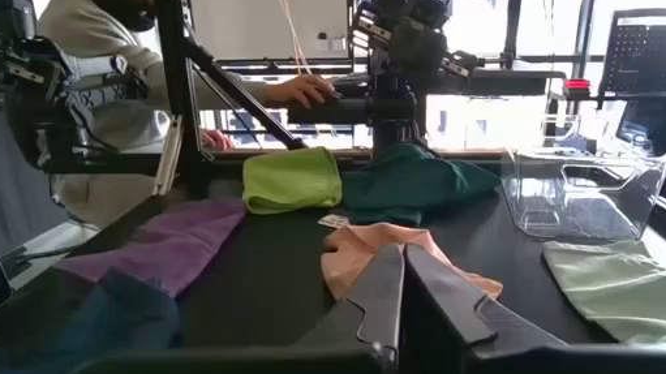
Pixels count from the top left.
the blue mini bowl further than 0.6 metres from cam Can't see any blue mini bowl.
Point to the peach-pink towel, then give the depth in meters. (351, 253), 0.419 metres
